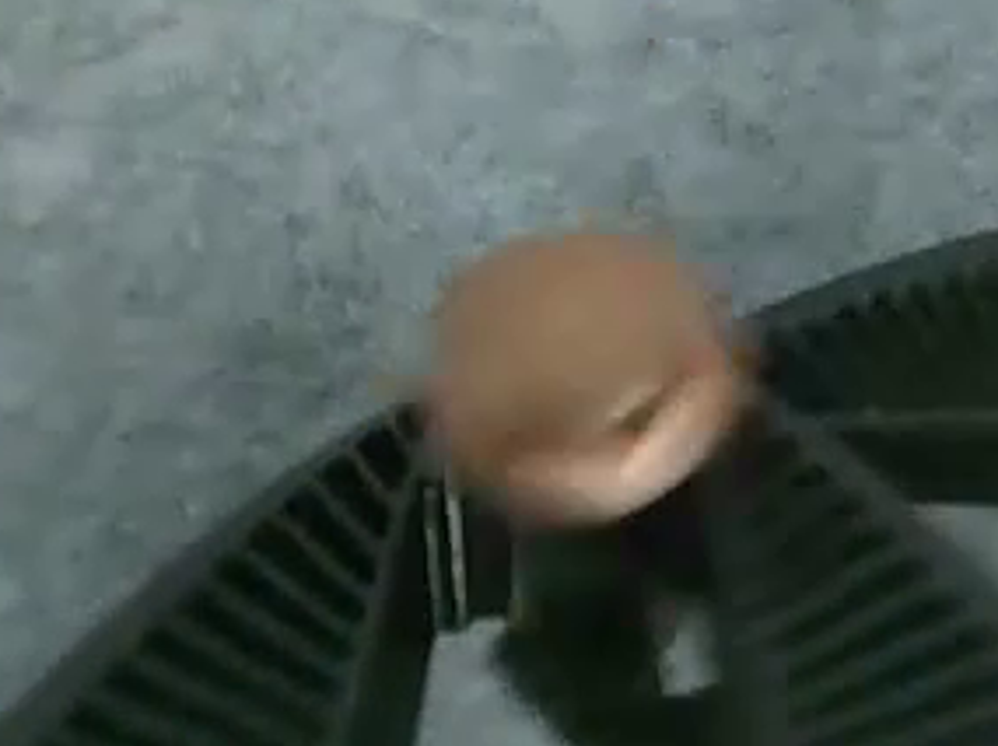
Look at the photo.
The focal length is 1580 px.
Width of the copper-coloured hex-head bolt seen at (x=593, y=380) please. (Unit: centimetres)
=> 2.4 cm
